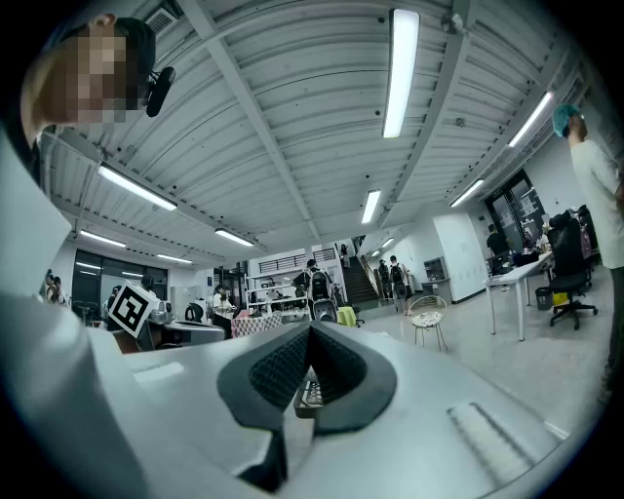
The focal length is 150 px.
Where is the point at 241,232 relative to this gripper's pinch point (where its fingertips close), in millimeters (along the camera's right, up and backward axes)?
(-1832, 538, -3517)

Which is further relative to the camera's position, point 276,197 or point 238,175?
point 276,197

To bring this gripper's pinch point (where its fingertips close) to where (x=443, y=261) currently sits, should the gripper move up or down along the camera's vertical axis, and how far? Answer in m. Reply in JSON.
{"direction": "down", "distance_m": 0.233}

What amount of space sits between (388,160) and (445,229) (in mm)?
2855

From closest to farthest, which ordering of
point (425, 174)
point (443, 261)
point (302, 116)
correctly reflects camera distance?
point (302, 116) → point (425, 174) → point (443, 261)

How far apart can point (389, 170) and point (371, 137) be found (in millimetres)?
839

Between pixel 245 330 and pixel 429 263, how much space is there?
202.83 inches

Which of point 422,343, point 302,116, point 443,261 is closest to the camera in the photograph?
point 302,116

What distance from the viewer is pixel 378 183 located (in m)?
2.575

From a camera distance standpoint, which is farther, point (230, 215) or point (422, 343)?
point (230, 215)

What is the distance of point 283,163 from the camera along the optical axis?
1665mm

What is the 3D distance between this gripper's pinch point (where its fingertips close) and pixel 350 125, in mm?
2092

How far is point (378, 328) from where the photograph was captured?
2.974 meters

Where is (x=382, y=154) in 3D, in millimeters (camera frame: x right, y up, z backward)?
(1086, 1478, -1887)

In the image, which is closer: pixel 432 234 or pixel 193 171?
pixel 193 171

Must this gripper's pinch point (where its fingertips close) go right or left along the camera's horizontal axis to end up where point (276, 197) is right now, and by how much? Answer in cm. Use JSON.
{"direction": "left", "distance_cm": 64.5}

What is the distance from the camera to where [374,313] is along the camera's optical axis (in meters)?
3.966

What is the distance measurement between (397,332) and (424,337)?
63.4 centimetres

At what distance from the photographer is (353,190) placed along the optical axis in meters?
2.729

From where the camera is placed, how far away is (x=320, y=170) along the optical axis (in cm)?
211.6

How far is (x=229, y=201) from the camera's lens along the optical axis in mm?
2395

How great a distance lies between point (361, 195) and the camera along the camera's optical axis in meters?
2.912

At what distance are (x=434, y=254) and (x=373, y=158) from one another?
3343 mm

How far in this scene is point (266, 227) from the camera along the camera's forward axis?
144.34 inches

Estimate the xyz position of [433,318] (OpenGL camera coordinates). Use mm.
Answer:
(1598, -884, -1507)

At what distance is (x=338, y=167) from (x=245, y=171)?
1.406 m

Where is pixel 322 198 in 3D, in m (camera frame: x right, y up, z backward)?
(0.212, 1.055, -2.844)
